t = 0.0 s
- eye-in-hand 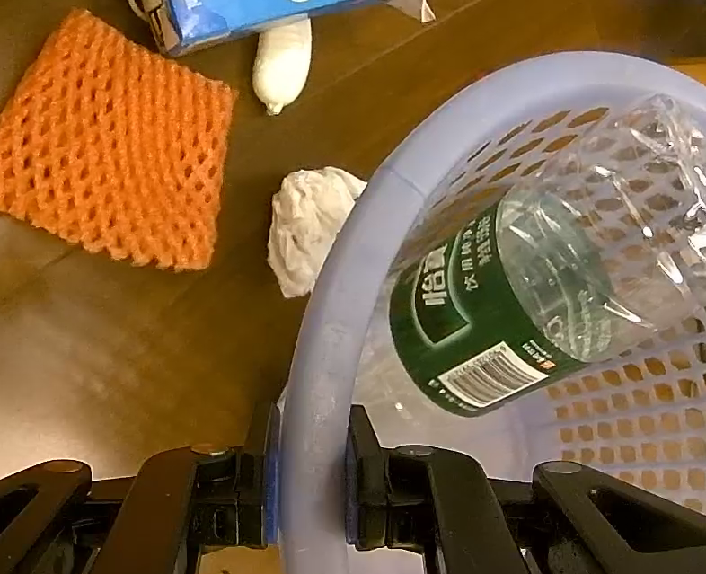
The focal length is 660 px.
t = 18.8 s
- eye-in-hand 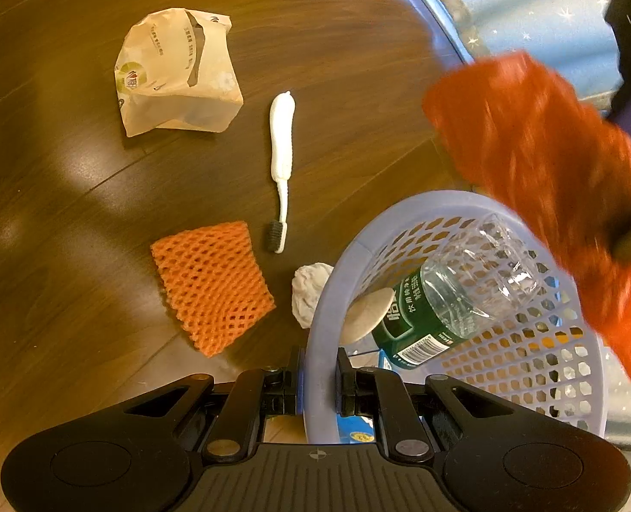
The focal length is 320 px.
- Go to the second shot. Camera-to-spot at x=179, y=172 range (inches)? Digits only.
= 10.1
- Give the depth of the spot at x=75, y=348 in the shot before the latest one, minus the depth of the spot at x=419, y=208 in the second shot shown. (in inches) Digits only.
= 4.3
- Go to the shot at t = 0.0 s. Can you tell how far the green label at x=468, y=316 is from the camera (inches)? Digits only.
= 7.2
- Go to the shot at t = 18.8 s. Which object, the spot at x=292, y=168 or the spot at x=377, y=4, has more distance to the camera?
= spot at x=377, y=4
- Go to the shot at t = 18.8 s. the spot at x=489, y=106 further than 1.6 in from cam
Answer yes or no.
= yes
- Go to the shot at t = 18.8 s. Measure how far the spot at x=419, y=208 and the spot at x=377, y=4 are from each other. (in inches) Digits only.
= 22.3
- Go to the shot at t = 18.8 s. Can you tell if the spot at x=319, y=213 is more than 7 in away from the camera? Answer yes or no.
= yes
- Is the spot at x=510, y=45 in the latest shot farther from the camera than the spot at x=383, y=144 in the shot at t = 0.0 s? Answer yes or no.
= yes
